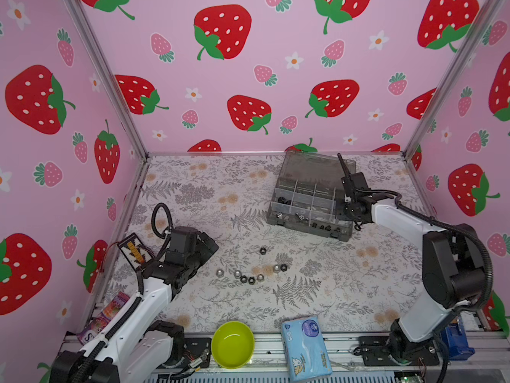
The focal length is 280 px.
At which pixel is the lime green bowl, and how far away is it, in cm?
(232, 343), 76.0 cm
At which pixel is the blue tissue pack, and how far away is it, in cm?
(305, 350), 70.2 cm
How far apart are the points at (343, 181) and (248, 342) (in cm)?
51.7
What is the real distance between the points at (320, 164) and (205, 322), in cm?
75.2
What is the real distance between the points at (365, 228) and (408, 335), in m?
0.407
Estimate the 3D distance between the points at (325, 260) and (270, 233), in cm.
20.6
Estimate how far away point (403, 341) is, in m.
0.658
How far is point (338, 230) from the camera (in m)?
0.964
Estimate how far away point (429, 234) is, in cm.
50.6
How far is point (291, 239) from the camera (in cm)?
97.3
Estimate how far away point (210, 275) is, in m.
0.895
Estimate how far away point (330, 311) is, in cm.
82.6
